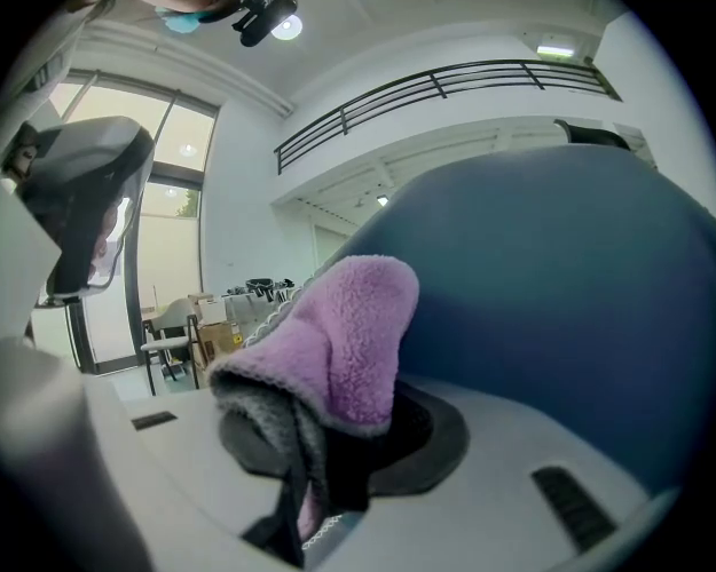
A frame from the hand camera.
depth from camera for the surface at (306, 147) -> 239.8 cm
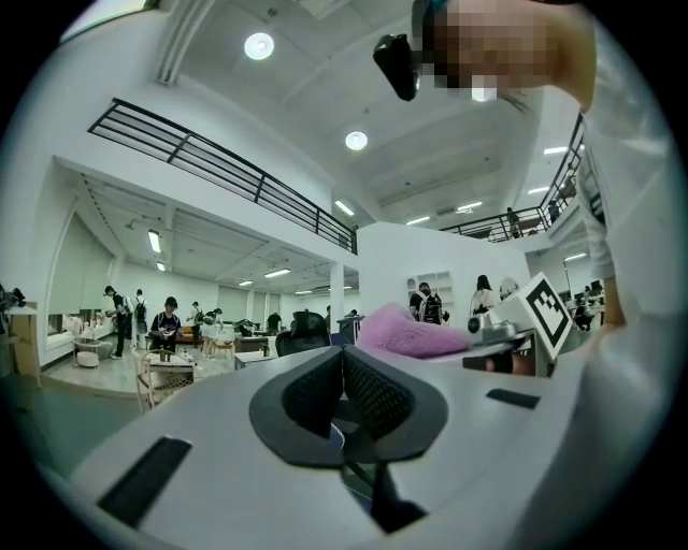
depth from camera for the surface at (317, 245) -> 322.8 cm
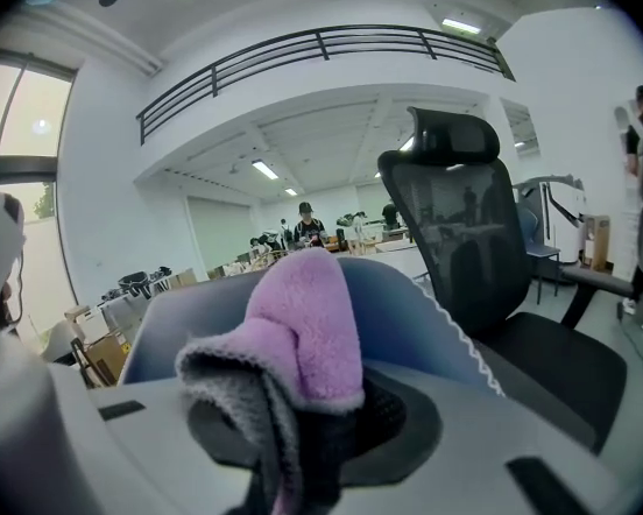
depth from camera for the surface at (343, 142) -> 337.7 cm
